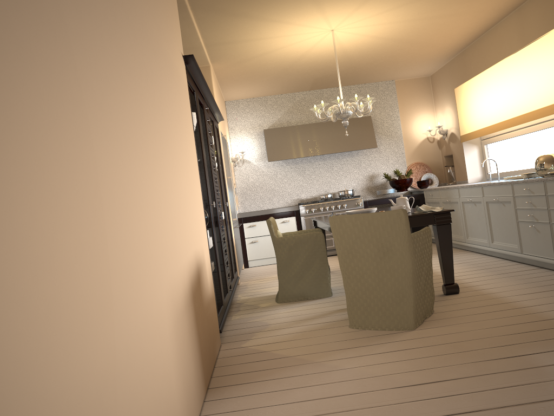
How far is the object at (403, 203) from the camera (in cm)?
406.2
